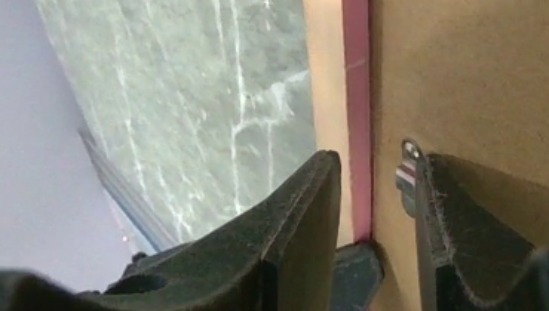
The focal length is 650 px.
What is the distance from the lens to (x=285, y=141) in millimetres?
256

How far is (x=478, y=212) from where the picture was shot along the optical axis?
9.9cm

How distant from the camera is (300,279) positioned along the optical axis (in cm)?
10.3

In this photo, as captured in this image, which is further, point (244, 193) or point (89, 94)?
point (89, 94)

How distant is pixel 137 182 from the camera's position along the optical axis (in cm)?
58.3

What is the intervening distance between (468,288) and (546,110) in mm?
54

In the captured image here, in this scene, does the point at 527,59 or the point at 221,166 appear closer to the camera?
the point at 527,59

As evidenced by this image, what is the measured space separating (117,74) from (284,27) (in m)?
0.26

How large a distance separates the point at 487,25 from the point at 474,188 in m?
0.04

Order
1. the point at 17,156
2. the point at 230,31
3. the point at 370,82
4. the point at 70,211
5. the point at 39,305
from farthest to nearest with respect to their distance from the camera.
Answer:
the point at 70,211, the point at 17,156, the point at 230,31, the point at 370,82, the point at 39,305

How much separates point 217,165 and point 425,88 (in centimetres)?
22.5

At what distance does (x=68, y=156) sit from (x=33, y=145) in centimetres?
3.8

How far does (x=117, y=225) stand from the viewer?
2.552 ft

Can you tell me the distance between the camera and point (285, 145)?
258 mm

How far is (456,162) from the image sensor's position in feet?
0.47

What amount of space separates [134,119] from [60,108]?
22.5 centimetres

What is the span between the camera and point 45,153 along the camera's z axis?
0.68 m

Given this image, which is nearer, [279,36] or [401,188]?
[401,188]

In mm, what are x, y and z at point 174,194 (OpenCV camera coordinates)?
(-68, 26, 482)

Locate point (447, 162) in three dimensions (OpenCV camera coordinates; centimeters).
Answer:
(4.0, 0.2, 14.7)

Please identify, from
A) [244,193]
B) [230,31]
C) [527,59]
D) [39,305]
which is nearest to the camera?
[39,305]

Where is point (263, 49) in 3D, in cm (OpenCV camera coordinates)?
(-0.4, -3.8, 23.1)

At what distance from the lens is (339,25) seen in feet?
0.48
